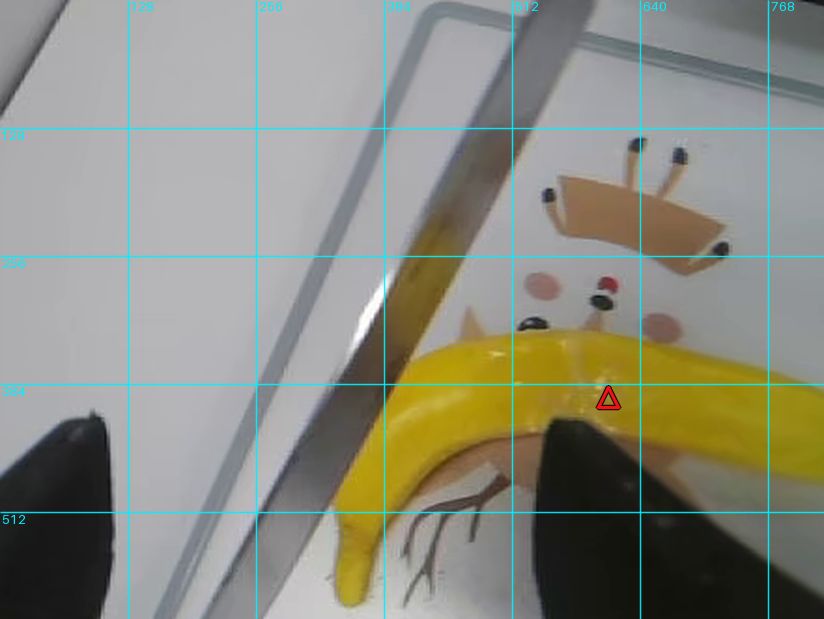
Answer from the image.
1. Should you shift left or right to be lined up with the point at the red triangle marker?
Right.
